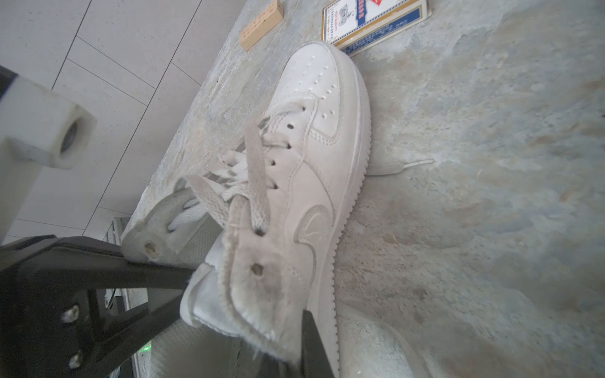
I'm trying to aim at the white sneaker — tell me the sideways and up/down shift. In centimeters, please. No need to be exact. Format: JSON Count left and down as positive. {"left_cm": 0, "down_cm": -4}
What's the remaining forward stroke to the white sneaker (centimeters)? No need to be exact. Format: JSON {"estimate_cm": 6}
